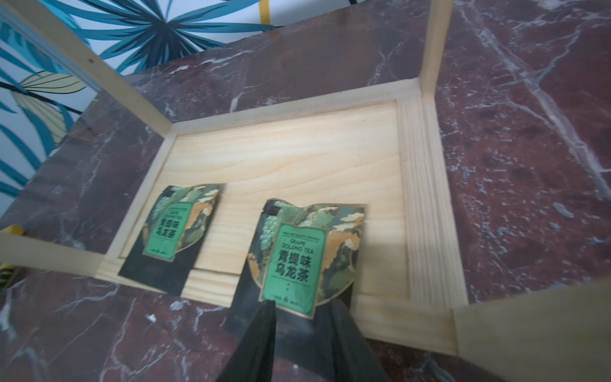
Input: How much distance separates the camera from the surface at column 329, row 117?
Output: 20.4 cm.
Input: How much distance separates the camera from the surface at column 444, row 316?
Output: 11.5 cm.
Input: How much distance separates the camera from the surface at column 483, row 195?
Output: 14.9 cm.
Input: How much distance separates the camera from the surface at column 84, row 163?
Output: 38.0 cm.
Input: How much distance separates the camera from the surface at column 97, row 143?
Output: 40.1 cm.
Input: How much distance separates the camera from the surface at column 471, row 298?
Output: 12.8 cm.
